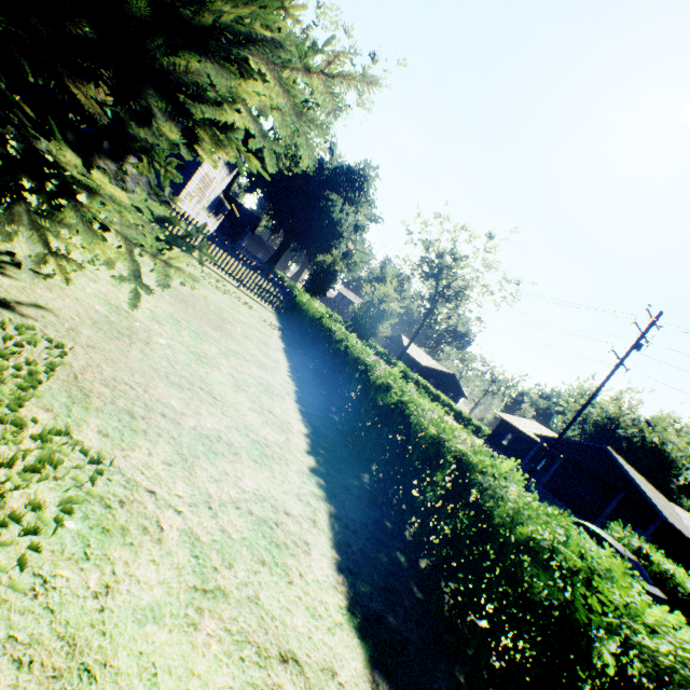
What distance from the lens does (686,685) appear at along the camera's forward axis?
2191 mm

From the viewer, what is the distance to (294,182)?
5184 centimetres

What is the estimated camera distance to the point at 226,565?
2.70 m

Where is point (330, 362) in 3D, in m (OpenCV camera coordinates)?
(-0.46, 0.56, 10.95)

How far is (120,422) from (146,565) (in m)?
1.52

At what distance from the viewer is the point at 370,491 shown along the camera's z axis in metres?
6.02

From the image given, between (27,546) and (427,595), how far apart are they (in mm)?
3903

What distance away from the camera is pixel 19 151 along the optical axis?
3693mm

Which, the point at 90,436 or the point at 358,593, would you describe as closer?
the point at 90,436

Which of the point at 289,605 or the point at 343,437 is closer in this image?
the point at 289,605

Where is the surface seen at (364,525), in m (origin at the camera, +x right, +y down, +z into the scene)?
(0.28, 2.50, 4.79)

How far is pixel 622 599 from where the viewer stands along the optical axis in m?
2.63

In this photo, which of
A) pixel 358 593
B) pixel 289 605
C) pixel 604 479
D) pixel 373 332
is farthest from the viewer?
pixel 604 479

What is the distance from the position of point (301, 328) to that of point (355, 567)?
13965 millimetres

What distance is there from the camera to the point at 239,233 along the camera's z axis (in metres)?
47.3

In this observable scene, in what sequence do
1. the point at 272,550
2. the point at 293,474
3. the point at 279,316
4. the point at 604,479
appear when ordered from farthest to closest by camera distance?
the point at 604,479, the point at 279,316, the point at 293,474, the point at 272,550

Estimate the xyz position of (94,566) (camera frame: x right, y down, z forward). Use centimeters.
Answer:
(-150, 133, 207)

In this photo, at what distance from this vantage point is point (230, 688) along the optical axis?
1.99 m

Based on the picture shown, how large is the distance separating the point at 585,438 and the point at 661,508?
39828 millimetres

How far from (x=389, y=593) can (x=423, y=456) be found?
1.87 m

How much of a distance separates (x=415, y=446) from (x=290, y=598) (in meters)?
3.01

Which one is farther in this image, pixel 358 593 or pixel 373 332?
pixel 373 332

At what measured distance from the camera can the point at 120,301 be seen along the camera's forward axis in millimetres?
5988
